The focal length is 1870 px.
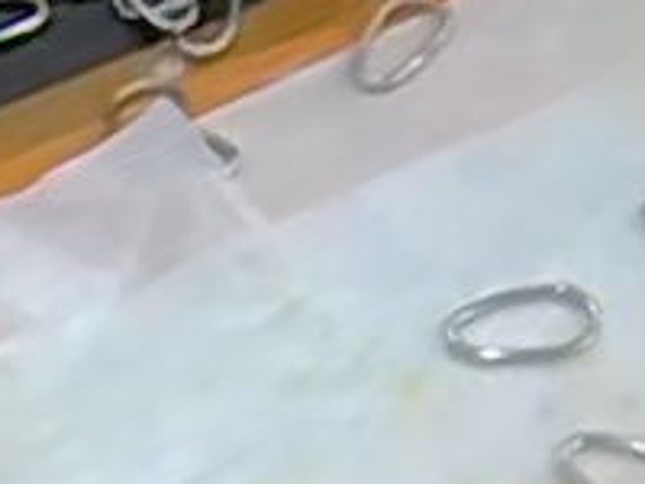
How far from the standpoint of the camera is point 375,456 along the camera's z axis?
0.384 m

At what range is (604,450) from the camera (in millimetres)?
381

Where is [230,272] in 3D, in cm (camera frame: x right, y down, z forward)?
(-2.0, 0.7, 42.0)

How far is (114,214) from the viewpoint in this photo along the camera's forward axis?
0.431 m

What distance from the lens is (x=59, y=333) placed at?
1.351 ft

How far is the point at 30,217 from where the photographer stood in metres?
0.432

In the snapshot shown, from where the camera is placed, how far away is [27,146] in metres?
0.454

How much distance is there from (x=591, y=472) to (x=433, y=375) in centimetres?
4.0

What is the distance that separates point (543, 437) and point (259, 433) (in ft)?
0.192

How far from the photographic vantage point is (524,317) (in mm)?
401

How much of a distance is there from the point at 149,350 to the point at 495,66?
0.118 meters

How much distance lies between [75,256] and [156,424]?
1.98 inches

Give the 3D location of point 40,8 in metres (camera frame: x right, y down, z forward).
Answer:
(-0.071, -0.059, 0.487)

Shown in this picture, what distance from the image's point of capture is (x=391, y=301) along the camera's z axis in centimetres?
41.2

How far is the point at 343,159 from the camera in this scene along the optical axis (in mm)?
446

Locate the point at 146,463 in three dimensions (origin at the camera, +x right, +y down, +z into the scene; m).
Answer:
(-0.036, 0.045, 0.387)

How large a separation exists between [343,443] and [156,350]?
0.159ft
